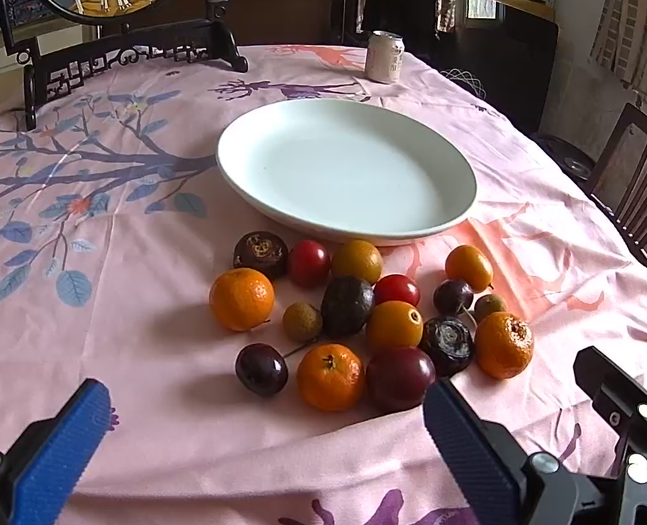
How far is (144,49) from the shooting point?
0.549 metres

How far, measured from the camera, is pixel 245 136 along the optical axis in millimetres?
383

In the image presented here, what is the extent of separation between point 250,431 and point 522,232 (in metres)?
0.322

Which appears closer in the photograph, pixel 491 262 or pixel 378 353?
pixel 378 353

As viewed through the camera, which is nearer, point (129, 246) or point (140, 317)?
point (140, 317)

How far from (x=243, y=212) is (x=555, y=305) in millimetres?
278

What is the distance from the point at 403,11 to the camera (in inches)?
45.63

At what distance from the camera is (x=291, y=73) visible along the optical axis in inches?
24.45

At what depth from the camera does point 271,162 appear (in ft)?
1.244

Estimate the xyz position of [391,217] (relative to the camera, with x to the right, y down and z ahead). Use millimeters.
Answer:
(61, -39, 340)

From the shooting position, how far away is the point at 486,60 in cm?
130.2

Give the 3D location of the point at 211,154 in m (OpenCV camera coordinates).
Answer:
(-0.117, -0.116, 0.389)

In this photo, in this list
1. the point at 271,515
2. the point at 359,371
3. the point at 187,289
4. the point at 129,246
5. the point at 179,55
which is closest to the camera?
the point at 271,515

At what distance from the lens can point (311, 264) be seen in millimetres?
263

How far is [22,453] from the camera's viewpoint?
5.8 centimetres

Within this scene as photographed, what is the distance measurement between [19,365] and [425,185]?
39.2cm

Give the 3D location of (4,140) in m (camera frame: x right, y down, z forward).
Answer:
(-0.456, -0.187, 0.402)

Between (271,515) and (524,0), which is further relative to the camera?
(524,0)

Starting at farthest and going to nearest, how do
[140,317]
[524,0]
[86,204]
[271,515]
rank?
[524,0], [86,204], [140,317], [271,515]

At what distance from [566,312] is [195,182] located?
1.169 ft

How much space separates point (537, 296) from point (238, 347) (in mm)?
252

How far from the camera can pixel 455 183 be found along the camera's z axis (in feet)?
1.227

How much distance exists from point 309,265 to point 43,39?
1.387m
